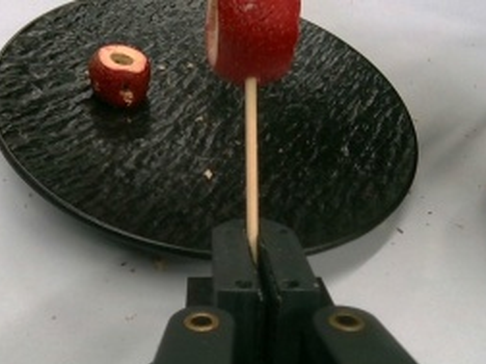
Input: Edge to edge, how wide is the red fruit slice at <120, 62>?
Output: 2.8 centimetres
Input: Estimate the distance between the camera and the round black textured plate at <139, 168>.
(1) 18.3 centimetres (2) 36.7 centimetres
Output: (1) 18.3 centimetres
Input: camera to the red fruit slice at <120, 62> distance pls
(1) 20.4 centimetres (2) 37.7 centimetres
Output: (1) 20.4 centimetres
